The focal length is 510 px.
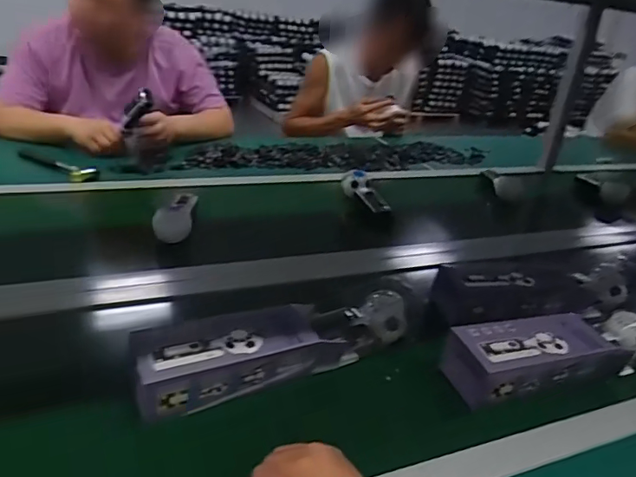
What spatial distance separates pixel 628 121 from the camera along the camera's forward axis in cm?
222.2

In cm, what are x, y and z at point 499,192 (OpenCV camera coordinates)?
(42.4, -10.6, 119.5)

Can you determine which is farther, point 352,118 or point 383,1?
point 352,118

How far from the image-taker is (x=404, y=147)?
1457mm

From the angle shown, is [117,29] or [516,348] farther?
[117,29]

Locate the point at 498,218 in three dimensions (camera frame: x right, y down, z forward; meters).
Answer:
(0.444, -0.048, 1.259)

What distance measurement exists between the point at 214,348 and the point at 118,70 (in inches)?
39.48

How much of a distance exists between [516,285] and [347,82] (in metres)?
1.04

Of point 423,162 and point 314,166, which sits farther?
point 423,162

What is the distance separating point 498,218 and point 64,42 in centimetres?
112.8

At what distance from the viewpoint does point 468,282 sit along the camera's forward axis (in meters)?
0.71

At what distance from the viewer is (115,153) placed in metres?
1.17

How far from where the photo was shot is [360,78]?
1548 millimetres

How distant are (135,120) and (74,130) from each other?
0.15 metres

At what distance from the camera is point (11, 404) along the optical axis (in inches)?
31.88

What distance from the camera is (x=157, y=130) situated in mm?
1168

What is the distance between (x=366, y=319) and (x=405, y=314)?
0.05 m

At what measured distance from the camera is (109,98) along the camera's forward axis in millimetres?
1296

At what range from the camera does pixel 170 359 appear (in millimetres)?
498

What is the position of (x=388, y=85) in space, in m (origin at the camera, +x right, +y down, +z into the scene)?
(0.221, -0.480, 1.605)

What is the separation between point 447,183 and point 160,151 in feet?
2.40

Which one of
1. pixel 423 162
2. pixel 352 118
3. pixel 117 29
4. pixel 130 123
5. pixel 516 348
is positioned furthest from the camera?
pixel 352 118

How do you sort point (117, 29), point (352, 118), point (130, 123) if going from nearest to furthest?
point (130, 123) < point (117, 29) < point (352, 118)
